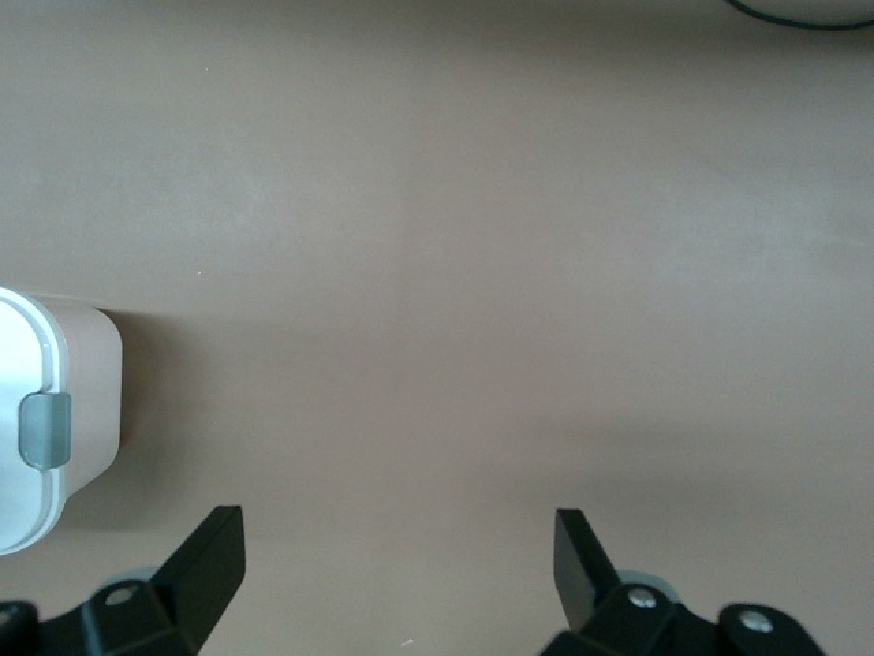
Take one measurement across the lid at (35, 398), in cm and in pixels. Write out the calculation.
Actual span ≈ 21.5 cm
Edge pixels: (35, 301), (35, 541)
Span in pixels = 541 − 301 = 240 px
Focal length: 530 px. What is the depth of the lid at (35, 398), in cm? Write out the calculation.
Distance = focal length × actual span ÷ span in pixels = 530 × 21.5 ÷ 240 = 47.5 cm
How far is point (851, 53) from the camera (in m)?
0.58
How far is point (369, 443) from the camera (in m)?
0.61
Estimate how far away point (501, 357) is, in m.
0.60
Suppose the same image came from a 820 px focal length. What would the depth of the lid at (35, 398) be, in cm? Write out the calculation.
Distance = focal length × actual span ÷ span in pixels = 820 × 21.5 ÷ 240 = 73.5 cm
